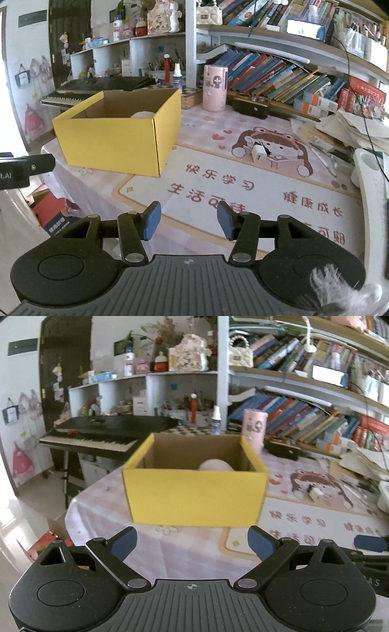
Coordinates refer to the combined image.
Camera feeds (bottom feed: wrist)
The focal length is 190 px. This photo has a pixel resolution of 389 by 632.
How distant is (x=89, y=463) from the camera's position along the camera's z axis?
52.15 inches

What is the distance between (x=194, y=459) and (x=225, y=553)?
27.8 centimetres

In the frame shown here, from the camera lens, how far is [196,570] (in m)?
0.302

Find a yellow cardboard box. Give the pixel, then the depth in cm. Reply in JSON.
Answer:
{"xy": [195, 496], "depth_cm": 30.5}

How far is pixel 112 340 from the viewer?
3.523 feet

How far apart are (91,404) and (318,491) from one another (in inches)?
57.56

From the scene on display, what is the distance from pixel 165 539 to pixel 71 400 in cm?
143.4

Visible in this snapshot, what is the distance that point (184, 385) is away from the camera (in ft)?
3.494

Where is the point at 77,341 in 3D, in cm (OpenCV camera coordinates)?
(-109.3, -127.2, 118.2)

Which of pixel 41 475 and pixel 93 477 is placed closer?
pixel 93 477

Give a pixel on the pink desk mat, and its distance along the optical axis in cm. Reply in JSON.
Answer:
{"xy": [306, 518], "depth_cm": 35.9}

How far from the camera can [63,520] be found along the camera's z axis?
1.133 metres

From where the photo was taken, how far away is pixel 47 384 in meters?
1.572

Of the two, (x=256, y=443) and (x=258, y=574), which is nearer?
(x=258, y=574)

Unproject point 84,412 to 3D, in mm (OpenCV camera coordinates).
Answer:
(-834, -474, 1204)

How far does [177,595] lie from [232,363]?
2.662ft

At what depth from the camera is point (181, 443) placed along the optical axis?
0.483 meters

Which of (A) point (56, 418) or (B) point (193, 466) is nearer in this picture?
(B) point (193, 466)

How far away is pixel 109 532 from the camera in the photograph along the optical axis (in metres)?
0.374

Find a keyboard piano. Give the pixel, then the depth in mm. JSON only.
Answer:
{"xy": [97, 435], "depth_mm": 834}
